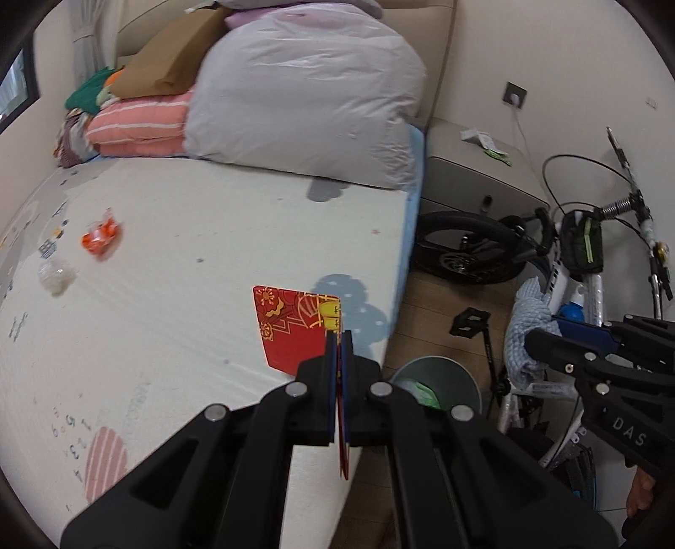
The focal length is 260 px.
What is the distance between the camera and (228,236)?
1.240 feet

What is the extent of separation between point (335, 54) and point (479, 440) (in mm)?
484

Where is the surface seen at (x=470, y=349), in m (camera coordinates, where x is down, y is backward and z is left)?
(0.265, -0.797, -0.460)

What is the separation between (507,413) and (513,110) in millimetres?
1014

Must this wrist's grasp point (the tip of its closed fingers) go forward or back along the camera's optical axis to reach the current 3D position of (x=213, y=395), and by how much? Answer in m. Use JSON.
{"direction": "forward", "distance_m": 0.109}

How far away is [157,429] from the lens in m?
0.203

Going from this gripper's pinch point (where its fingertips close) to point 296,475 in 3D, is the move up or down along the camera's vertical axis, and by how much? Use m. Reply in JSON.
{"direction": "down", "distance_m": 0.166}

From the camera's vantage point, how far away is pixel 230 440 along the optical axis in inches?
2.41

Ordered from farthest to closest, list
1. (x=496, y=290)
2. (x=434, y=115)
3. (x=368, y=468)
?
(x=496, y=290)
(x=434, y=115)
(x=368, y=468)

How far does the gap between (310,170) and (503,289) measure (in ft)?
3.103

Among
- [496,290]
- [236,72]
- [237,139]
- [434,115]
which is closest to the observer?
[236,72]

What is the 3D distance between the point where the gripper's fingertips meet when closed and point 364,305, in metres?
0.191

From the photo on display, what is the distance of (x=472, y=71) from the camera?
0.624 meters

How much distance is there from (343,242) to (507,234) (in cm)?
47.1

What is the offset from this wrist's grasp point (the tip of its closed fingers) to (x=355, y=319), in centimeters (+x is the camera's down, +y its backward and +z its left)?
(2.0, -17.6, -1.9)

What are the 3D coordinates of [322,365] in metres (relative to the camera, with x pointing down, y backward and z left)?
(0.035, -0.095, 0.007)

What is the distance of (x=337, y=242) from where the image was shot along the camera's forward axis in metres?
0.380

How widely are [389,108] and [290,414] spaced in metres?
0.447

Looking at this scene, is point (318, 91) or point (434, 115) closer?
point (318, 91)

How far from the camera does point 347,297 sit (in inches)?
12.82

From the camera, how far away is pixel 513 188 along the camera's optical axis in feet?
1.942

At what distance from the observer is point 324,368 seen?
9.3cm

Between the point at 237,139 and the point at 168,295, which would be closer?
the point at 168,295

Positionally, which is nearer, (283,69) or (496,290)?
(283,69)

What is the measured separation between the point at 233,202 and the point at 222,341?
0.261 m

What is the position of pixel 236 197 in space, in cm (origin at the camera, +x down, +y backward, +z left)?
(-14.0, -43.3, 18.7)

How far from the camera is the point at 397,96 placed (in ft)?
1.189
